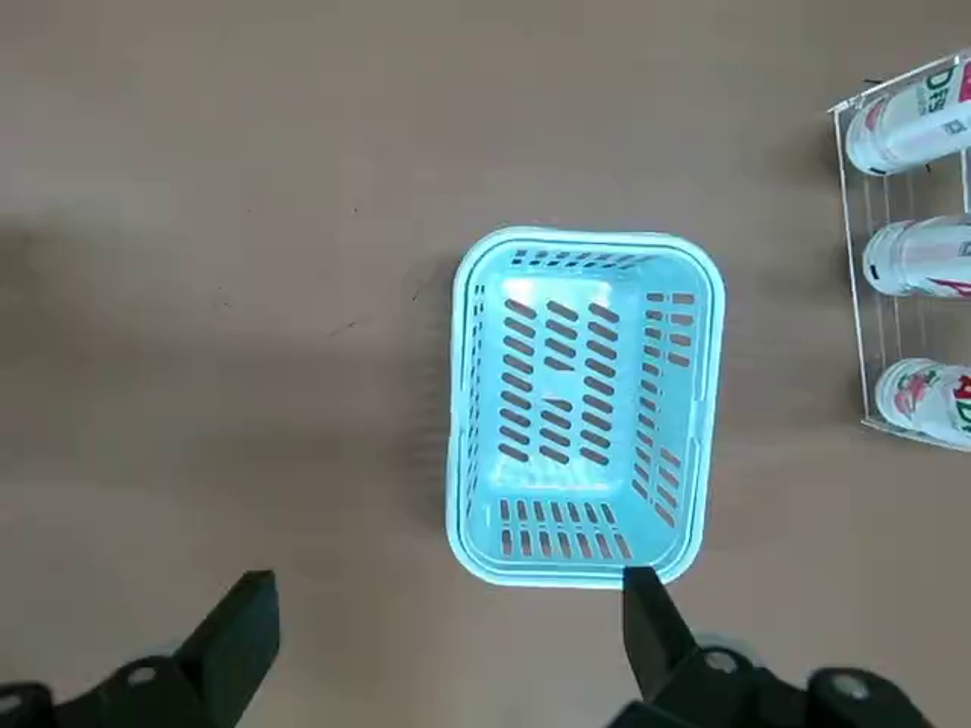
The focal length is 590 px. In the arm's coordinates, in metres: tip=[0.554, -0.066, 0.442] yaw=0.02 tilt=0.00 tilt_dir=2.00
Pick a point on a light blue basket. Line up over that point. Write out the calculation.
Light blue basket: pixel (587, 332)
Going straight down, the gripper lands at: (480, 377)
Error right in the picture ~ 0.107 m
Error up in the picture ~ 0.038 m
Picture right, in the arm's axes = (cos(yaw), sin(yaw)) = (cos(0.02), sin(0.02)) = (1.000, 0.020)
Picture up, in the arm's axes = (-sin(yaw), cos(yaw)) = (-0.020, 1.000)
Move = error right * picture right + error up * picture up = 0.107 * (1.000, 0.020) + 0.038 * (-0.020, 1.000) = (0.106, 0.040) m
Goal = tip + move = (0.554, -0.066) + (0.106, 0.040) = (0.660, -0.026) m
Distance to move = sqrt(0.106**2 + 0.040**2) = 0.113 m
Lined up before moving (within 0.02 m)? 0.113 >= 0.02, so no
